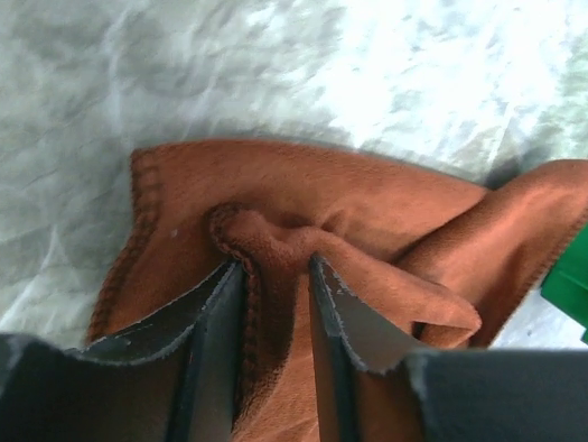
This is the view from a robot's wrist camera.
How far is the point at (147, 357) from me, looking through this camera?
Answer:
~63 mm
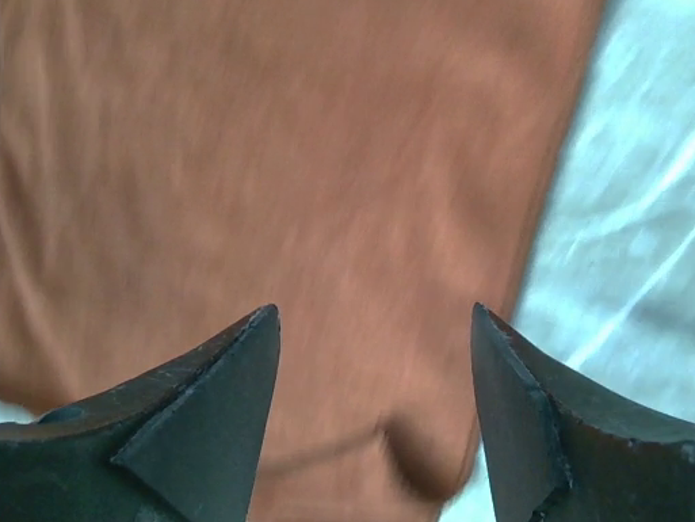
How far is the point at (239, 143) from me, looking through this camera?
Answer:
~256 mm
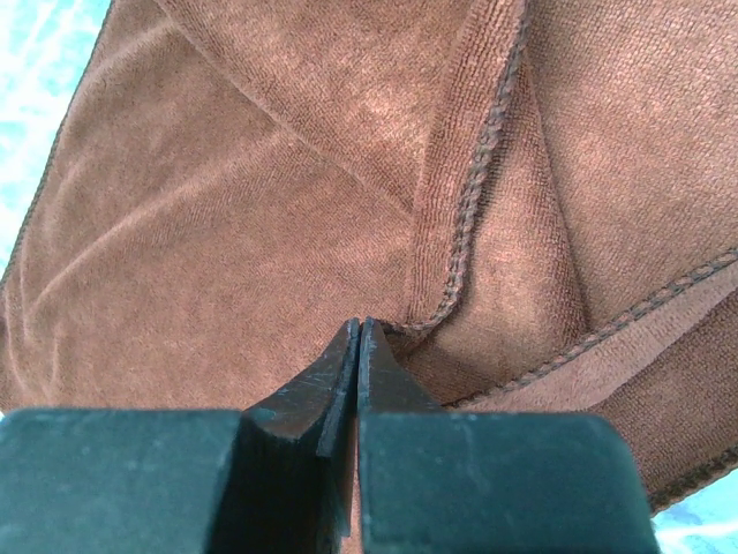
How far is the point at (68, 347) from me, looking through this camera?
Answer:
~250 mm
